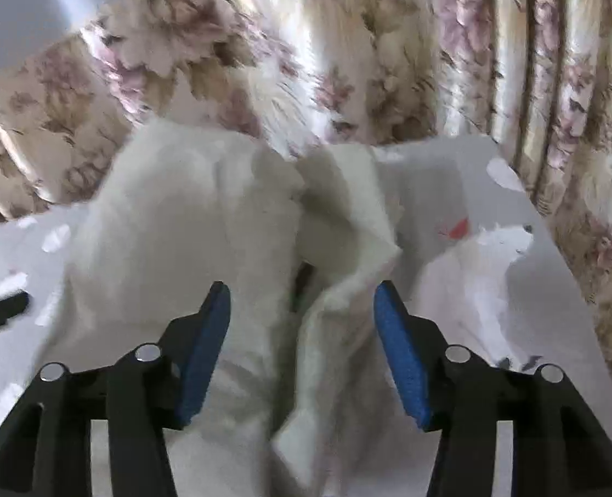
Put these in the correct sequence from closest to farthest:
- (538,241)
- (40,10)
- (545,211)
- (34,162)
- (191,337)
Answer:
1. (191,337)
2. (538,241)
3. (40,10)
4. (34,162)
5. (545,211)

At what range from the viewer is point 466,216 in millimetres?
270

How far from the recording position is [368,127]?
42.1 centimetres

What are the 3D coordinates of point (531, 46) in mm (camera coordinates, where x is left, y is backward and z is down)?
(-274, -283, -228)

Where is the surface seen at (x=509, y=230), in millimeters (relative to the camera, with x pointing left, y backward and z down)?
(-171, -248, -10)

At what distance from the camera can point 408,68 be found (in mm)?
423

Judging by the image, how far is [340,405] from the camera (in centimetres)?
19.8

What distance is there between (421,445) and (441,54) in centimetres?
37.9

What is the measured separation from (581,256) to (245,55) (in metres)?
0.727

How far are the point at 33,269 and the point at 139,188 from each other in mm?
329

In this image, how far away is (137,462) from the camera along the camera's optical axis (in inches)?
1.80

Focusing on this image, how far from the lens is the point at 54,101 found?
0.390 metres

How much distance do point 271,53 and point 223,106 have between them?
127mm

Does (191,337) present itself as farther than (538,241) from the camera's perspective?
No

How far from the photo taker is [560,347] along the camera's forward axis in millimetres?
177

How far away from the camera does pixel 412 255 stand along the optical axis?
0.258 metres

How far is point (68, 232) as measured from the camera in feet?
1.325

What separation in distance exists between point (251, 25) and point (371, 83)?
174 mm

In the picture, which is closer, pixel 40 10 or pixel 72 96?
pixel 40 10

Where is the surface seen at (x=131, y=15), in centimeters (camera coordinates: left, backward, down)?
(21.3, -29.7, -27.5)

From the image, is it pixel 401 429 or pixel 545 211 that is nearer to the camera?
pixel 401 429

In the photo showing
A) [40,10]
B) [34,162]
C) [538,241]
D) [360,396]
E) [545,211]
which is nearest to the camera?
[360,396]

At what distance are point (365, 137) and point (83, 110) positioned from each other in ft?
1.493
